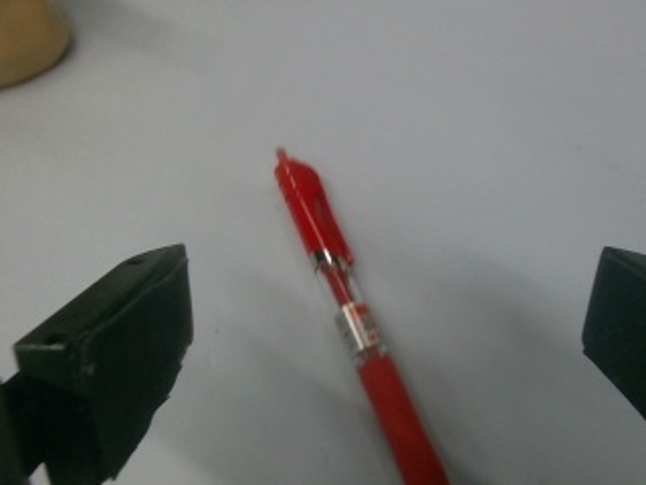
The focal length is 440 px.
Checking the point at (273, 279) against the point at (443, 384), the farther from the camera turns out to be the point at (273, 279).
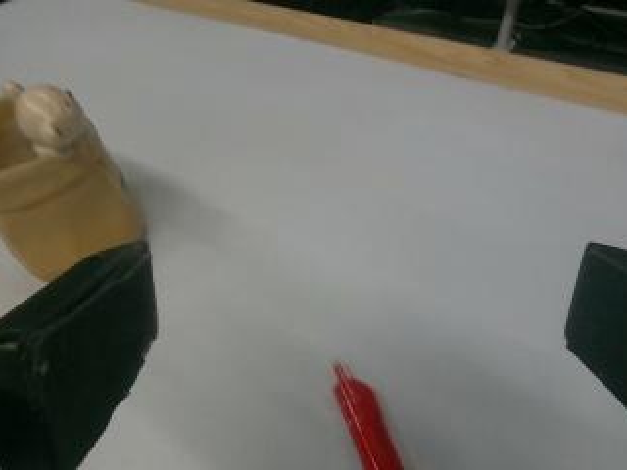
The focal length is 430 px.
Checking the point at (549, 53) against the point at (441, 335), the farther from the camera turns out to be the point at (549, 53).
